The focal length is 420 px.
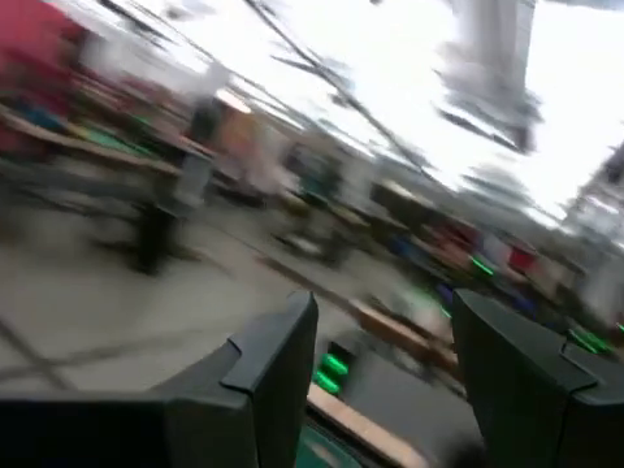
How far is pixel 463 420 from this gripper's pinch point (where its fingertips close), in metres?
1.668

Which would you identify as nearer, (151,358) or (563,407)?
(563,407)

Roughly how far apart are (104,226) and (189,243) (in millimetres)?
944

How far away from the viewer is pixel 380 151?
5.425 metres

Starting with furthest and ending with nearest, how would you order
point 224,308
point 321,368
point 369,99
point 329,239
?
point 329,239, point 369,99, point 224,308, point 321,368

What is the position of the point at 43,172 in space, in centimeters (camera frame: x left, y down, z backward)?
(202.5, -46.9, -337.7)

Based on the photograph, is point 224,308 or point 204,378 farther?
point 224,308

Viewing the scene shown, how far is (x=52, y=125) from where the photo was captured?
3374 millimetres

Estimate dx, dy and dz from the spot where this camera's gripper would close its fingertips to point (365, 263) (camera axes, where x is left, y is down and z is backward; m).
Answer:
(-0.714, 0.371, -5.502)

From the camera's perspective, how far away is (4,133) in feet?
11.088

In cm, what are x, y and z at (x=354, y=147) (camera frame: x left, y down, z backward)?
(-56.6, -113.4, -550.9)

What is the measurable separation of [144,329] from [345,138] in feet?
11.842

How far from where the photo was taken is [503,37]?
144.06 inches

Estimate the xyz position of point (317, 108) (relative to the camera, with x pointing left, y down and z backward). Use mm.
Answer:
(-89, -1621, -5469)

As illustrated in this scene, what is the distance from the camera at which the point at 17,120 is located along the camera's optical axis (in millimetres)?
3259

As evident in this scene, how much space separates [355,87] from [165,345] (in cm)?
392.5

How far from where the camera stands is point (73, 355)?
7.358 feet

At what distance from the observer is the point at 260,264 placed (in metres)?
5.368

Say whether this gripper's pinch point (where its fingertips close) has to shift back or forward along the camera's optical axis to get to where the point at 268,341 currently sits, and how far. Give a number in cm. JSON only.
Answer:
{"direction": "back", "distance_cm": 3.3}

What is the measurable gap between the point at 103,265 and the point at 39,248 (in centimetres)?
44.0

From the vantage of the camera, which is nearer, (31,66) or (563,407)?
(563,407)

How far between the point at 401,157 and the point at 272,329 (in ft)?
17.983

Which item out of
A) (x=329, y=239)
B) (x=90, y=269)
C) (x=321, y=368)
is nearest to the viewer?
(x=321, y=368)

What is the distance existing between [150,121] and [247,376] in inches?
180.36

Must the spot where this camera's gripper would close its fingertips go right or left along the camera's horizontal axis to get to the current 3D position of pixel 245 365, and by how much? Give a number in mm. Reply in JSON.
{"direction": "left", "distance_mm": 31}

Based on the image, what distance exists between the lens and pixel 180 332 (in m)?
2.949

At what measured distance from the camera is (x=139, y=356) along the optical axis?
8.108 ft
